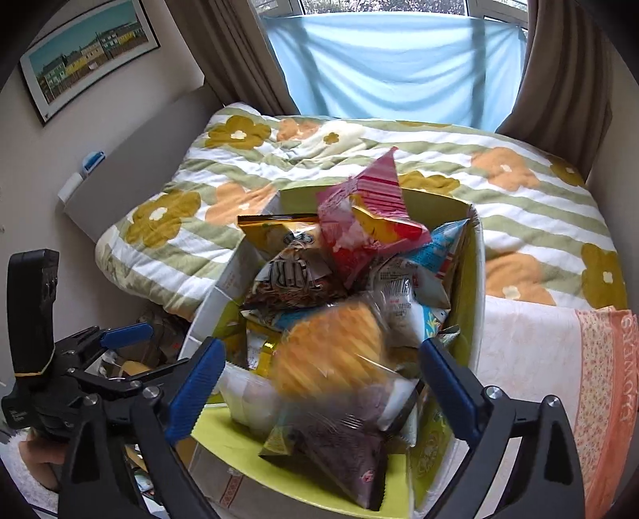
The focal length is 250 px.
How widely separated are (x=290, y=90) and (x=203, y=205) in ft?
2.979

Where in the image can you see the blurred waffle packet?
[332,355]

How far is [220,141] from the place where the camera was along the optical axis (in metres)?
0.858

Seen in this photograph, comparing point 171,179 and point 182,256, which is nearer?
point 182,256

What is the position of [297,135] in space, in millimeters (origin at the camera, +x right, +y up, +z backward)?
(-96, 585, -926)

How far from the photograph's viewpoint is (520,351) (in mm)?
219

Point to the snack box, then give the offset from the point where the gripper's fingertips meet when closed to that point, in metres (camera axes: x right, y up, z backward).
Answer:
(477,280), offset (0.123, 0.030, -0.035)

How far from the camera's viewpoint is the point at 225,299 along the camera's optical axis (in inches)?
9.45

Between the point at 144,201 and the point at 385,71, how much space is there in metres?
1.248

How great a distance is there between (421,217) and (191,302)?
571 mm

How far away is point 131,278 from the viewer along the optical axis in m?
0.597

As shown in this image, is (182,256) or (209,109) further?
(209,109)

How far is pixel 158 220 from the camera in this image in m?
0.680

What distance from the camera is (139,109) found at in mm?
710

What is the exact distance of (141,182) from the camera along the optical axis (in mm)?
778

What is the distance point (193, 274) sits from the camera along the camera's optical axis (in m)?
0.598

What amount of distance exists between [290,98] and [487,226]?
115.7 cm

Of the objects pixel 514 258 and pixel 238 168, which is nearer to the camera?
pixel 514 258

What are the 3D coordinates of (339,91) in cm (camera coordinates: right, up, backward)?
(10.4, 95.1, -103.0)
